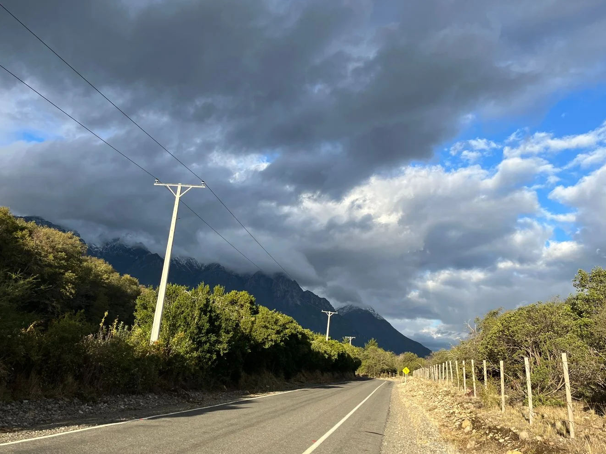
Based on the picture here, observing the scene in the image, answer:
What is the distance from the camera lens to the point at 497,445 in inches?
431

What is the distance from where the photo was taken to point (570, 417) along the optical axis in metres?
10.5

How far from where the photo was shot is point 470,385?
32772mm

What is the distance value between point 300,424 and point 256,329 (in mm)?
23301

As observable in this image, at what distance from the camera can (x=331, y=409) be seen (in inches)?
787

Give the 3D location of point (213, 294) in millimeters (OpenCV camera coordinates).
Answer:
(-6769, 5148, 32233)

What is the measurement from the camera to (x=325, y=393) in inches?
1277

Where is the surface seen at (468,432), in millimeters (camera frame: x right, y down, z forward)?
(5069, 6357, 13674)

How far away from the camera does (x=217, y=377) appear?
85.4ft

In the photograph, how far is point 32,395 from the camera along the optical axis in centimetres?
1219

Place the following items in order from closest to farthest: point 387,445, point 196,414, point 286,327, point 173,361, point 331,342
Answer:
point 387,445 → point 196,414 → point 173,361 → point 286,327 → point 331,342

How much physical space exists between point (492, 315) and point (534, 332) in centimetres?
3316

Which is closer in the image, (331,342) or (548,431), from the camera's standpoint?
(548,431)

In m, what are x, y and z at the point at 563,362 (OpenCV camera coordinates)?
(6.46, 3.39, 11.19)

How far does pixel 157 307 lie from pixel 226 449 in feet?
42.8

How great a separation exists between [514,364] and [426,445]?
14.1 meters

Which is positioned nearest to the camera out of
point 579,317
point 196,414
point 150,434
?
point 150,434

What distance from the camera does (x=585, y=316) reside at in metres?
34.7

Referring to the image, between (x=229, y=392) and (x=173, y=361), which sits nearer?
(x=173, y=361)

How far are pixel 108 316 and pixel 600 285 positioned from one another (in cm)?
5429

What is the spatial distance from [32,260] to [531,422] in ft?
134

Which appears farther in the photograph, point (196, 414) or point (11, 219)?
point (11, 219)

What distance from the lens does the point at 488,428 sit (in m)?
13.2
